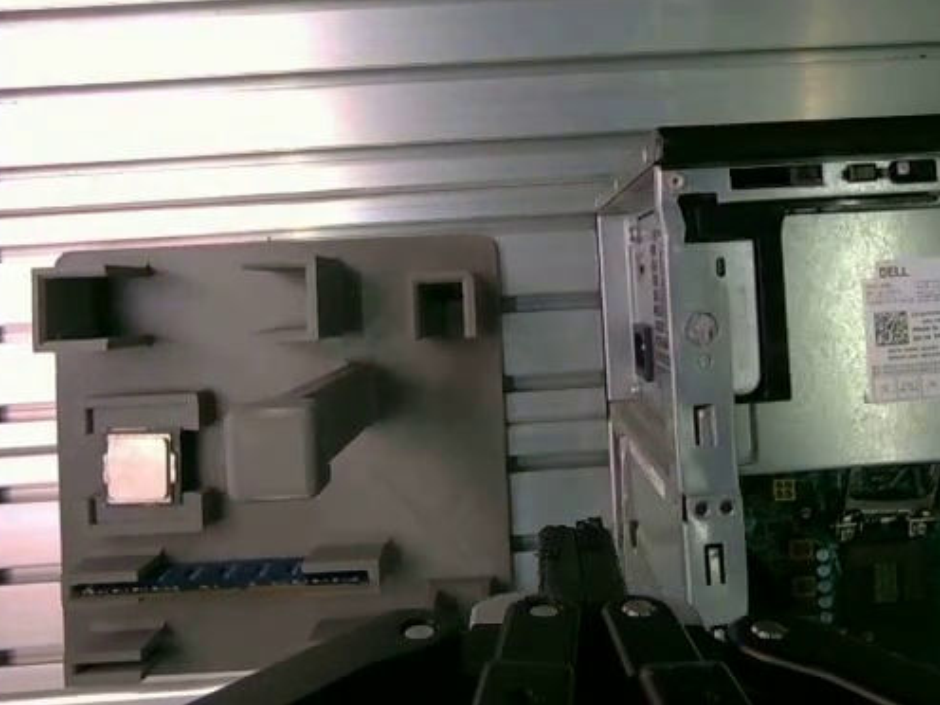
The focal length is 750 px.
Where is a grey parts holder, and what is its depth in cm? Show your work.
Position in the image: (180, 423)
Edge pixels: (62, 469), (504, 442)
Apparent size = √((504 − 62)² + (469 − 442)²) = 443 px
Physical size ≈ 21.7 cm
Depth = focal length × physical size ÷ apparent size = 750 × 21.7 ÷ 443 = 36.7 cm
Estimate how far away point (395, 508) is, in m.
0.367
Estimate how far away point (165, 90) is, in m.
0.379
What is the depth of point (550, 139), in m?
0.382
